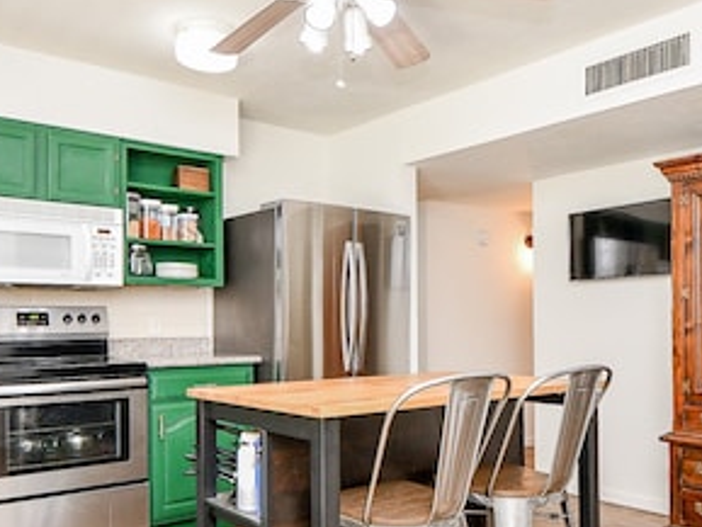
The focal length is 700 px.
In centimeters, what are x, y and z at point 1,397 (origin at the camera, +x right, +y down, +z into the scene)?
(-157, 61, 313)

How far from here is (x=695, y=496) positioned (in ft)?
11.4

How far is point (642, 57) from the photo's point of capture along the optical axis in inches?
131

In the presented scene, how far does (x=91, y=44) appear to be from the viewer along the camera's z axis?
3.68 m

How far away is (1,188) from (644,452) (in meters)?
4.01

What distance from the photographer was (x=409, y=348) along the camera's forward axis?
457cm

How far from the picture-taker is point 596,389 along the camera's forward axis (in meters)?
2.33

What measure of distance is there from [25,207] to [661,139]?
11.5ft

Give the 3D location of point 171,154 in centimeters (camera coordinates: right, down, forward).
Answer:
(-108, -64, 429)

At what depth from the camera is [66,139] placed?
384cm

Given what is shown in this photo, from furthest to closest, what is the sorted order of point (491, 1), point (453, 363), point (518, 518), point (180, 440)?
point (453, 363), point (180, 440), point (491, 1), point (518, 518)

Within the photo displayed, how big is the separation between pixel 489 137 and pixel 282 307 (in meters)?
1.52

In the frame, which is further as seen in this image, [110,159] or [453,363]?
[453,363]

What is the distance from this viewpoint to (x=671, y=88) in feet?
10.6

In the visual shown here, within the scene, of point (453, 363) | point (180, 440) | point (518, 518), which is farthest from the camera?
point (453, 363)

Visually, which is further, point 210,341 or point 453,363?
point 453,363

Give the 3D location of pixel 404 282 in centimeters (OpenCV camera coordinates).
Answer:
(35, 14, 462)

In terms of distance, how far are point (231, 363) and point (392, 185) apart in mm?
1678

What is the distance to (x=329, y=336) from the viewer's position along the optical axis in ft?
13.5

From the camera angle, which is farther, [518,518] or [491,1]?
[491,1]

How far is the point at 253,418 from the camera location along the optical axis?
7.01 feet

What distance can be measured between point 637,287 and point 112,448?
10.8 ft

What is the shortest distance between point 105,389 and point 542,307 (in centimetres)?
306
